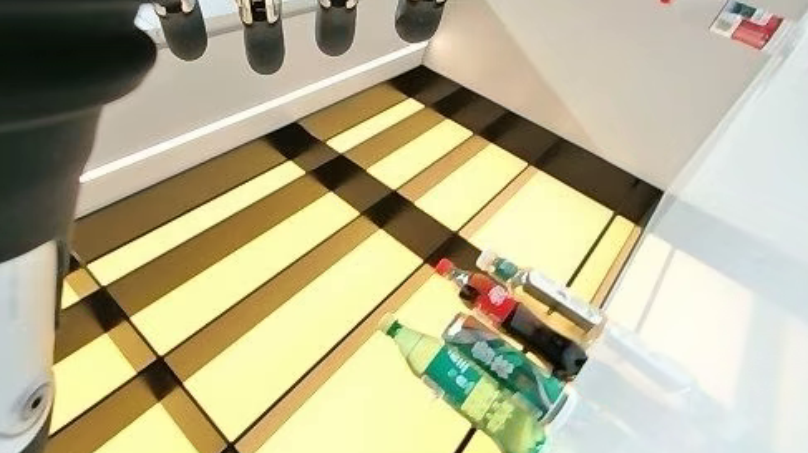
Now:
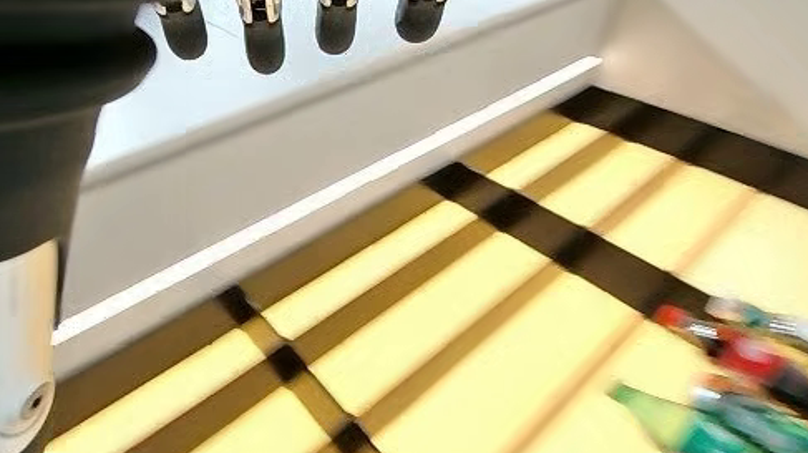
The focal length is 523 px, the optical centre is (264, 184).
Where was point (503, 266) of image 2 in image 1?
[323, 221]
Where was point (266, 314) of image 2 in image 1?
[90, 266]
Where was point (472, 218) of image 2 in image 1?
[303, 177]
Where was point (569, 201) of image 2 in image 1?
[387, 166]
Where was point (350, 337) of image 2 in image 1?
[175, 284]
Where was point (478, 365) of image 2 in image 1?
[288, 309]
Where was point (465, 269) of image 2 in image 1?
[290, 223]
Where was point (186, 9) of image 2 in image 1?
on the gripper
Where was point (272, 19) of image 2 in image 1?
on the gripper
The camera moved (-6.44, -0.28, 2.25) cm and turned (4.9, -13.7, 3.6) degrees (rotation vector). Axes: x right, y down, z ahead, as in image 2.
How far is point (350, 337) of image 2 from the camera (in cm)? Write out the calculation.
Match in image 1: (175, 284)
Lens distortion: small
Without the rotation = (175, 284) rotated by (-4.9, 13.7, -3.6) degrees = (308, 332)
Parallax in x = 308 - 350 = -42 px
Pixels from centre = 308 - 264 = 44 px
Depth = (focal length * move right - pixels from centre * move ahead) / parallax = (523 * (-6.44) - 44 * 2.25) / (-42) = (-3368.12 - 99) / (-42) = -3467.12 / (-42) = 82.6 cm
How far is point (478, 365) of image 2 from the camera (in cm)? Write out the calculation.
Match in image 1: (288, 309)
Lens distortion: small
Without the rotation = (288, 309) rotated by (-4.9, 13.7, -3.6) degrees = (430, 358)
Parallax in x = 430 - 478 = -48 px
Pixels from centre = 430 - 264 = 166 px
Depth = (focal length * move right - pixels from centre * move ahead) / parallax = (523 * (-6.44) - 166 * 2.25) / (-48) = (-3368.12 - 373.5) / (-48) = -3741.62 / (-48) = 78.0 cm
